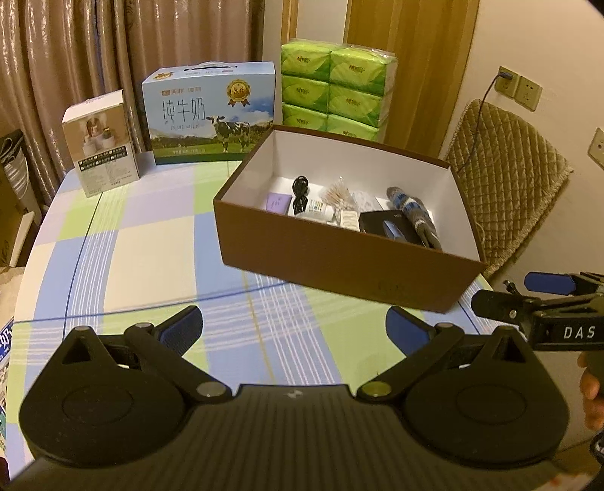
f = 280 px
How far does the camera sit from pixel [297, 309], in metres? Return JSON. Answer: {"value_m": 0.365}
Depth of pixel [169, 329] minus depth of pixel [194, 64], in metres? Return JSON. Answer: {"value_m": -1.007}
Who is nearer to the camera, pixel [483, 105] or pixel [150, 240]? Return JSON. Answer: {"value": "pixel [150, 240]"}
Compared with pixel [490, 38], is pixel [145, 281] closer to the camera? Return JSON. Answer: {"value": true}
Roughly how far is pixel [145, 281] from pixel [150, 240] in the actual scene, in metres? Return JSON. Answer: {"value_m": 0.083}
